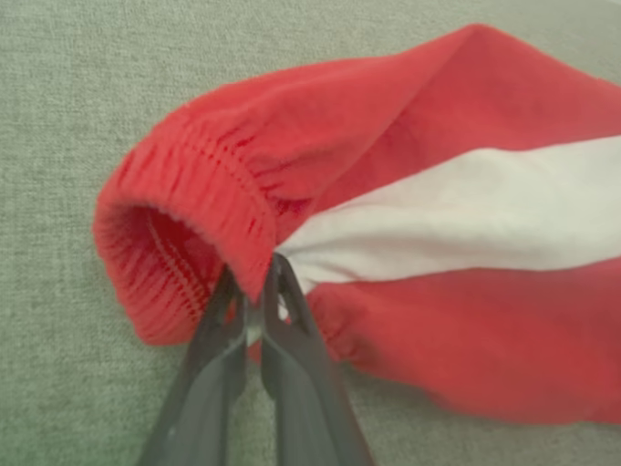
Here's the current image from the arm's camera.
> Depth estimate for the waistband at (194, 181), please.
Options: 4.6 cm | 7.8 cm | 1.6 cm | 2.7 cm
7.8 cm
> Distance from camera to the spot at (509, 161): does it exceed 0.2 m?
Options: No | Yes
No
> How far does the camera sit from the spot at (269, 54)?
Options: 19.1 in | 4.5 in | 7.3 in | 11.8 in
7.3 in
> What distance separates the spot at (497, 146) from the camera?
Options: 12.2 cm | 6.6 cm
12.2 cm
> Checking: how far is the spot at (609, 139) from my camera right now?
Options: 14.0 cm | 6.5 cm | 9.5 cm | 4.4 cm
14.0 cm
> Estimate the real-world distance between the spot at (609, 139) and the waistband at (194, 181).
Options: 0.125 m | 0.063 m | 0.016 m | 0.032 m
0.125 m
